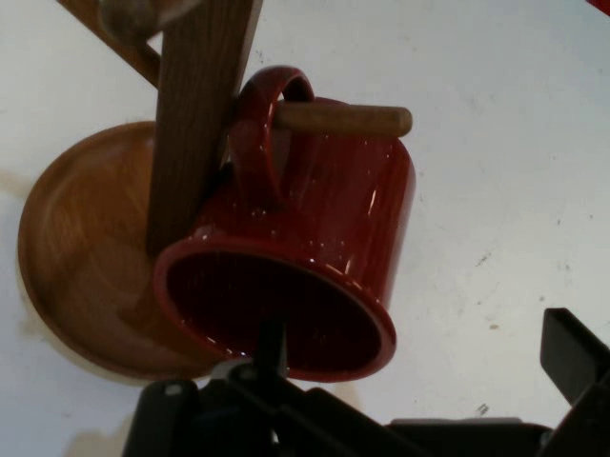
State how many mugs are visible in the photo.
There is one mug visible.
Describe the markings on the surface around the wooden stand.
It has scattered small dark specks and some tan stains.
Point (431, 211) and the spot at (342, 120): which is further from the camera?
point (431, 211)
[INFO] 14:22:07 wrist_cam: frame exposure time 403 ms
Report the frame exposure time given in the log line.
The frame exposure time is 403 ms.
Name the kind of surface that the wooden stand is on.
A white, worn-looking surface
